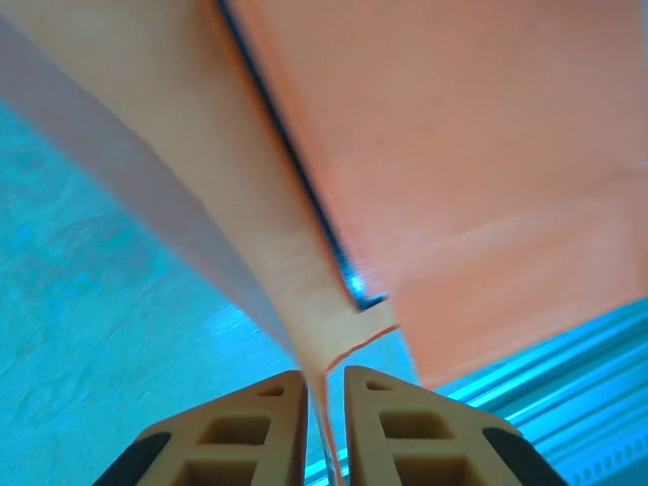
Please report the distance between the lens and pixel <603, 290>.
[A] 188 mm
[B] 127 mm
[A] 188 mm

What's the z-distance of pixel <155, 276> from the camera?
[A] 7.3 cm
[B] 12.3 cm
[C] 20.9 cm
[C] 20.9 cm

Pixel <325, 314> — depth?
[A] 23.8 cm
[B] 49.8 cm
[A] 23.8 cm

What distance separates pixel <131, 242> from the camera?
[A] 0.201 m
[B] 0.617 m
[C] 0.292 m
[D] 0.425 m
[A] 0.201 m

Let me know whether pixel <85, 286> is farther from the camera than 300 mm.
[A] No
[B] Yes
[A] No

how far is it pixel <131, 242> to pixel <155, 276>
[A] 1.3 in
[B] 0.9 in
[B] 0.9 in

